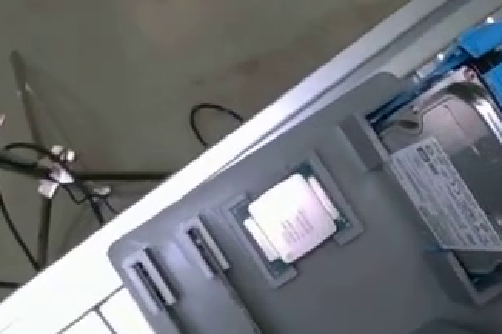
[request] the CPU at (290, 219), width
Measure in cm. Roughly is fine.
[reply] About 5 centimeters
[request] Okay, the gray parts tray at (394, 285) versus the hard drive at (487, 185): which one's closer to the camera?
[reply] The hard drive
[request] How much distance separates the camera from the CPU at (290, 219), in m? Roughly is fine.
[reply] About 0.35 meters
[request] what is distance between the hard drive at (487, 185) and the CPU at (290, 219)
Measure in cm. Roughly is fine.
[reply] About 12 centimeters
